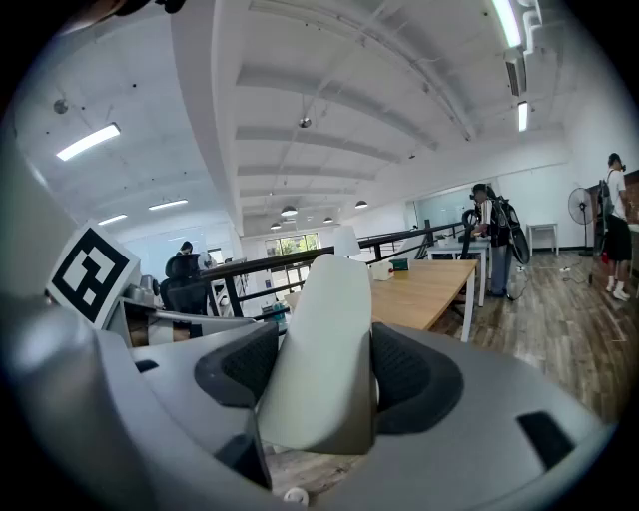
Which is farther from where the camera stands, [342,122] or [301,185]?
[301,185]

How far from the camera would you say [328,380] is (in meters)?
0.065

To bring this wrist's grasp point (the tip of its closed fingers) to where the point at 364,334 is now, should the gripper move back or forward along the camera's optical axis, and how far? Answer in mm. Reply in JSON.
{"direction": "back", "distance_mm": 21}

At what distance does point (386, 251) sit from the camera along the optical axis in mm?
4740

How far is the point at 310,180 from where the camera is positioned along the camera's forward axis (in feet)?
17.325

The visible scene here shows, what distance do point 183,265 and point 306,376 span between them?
1359 mm

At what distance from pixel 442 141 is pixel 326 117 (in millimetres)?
3560

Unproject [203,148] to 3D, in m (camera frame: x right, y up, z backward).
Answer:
(-1.180, 1.031, -1.084)

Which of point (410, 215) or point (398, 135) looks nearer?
point (398, 135)

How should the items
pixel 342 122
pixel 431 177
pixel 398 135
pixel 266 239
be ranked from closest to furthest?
pixel 342 122
pixel 398 135
pixel 431 177
pixel 266 239

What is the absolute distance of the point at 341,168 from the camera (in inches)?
195.25

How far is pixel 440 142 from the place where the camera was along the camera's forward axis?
323.5 centimetres

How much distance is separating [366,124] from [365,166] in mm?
2114

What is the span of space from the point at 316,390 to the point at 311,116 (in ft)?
11.912

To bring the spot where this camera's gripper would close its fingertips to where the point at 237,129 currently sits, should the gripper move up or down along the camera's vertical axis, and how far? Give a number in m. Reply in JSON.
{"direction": "up", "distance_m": 2.721}

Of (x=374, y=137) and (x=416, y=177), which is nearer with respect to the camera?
(x=374, y=137)

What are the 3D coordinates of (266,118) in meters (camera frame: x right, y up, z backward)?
(-1.156, 2.760, -2.394)

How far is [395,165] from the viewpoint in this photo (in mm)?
4832

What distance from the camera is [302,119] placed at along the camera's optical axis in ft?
6.001

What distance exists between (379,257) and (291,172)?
4.303m

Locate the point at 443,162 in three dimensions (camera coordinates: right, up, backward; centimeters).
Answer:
(375.4, 277.6, -348.6)

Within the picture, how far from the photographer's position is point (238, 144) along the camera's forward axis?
289.1 cm

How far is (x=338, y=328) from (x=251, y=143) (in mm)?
4311

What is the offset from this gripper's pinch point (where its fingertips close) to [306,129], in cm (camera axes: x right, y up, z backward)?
(-37.0, 292.0, -283.2)

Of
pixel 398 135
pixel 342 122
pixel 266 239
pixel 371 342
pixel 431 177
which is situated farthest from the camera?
pixel 266 239

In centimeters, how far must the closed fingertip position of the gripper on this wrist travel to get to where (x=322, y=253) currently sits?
113.3

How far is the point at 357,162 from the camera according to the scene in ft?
15.244
